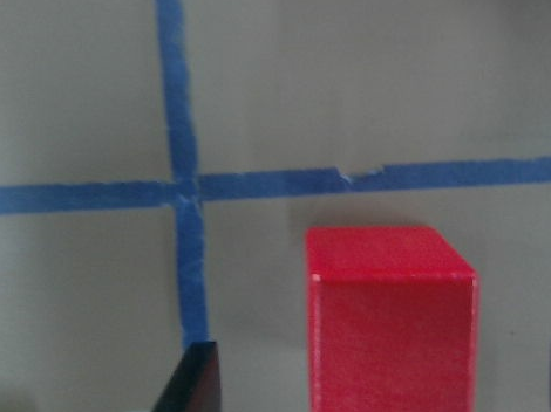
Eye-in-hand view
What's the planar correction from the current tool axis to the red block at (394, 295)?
0.3 cm right, 1.9 cm up
